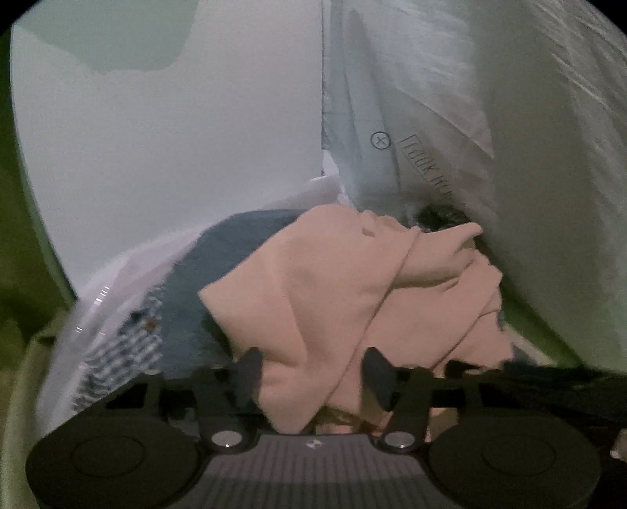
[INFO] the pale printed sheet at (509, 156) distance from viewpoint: 9 in
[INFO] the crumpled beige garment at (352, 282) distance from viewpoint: 7 in
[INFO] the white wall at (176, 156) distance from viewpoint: 9 in
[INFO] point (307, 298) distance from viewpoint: 7 in
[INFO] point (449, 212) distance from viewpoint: 13 in
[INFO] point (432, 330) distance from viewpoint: 7 in
